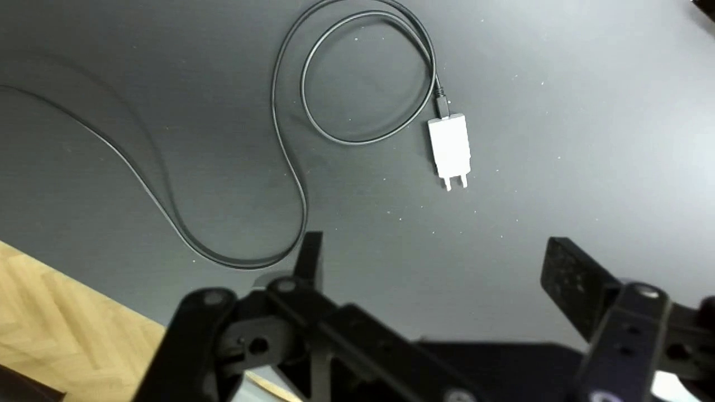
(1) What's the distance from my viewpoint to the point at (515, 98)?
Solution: The point at (515, 98) sits 45.1 cm from the camera.
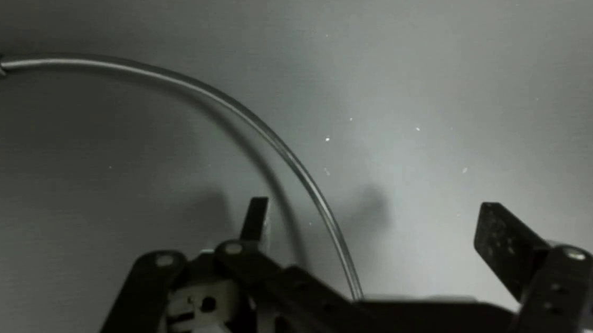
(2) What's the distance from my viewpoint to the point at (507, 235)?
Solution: The point at (507, 235) sits 13.6 cm from the camera.
